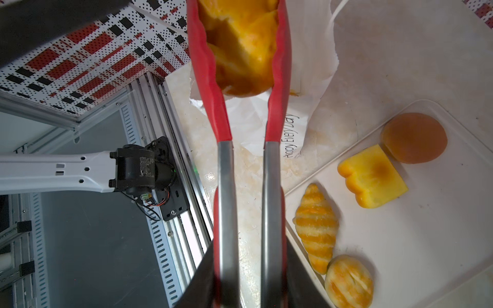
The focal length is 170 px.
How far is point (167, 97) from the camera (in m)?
0.518
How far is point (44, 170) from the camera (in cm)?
24.7
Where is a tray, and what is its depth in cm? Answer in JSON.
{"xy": [422, 241], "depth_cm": 31.7}
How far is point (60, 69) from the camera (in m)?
0.425
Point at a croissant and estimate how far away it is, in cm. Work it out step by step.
Pixel: (315, 221)
Edge pixels: (299, 236), (337, 220)
Size in pixels = √((337 - 299)² + (236 - 220)²) = 41 px
Real size ≈ 7.6 cm
Distance = focal length · real size / size in pixels = 170 · 7.6 / 41 = 31.5 cm
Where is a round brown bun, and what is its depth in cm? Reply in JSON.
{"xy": [413, 137], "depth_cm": 31.2}
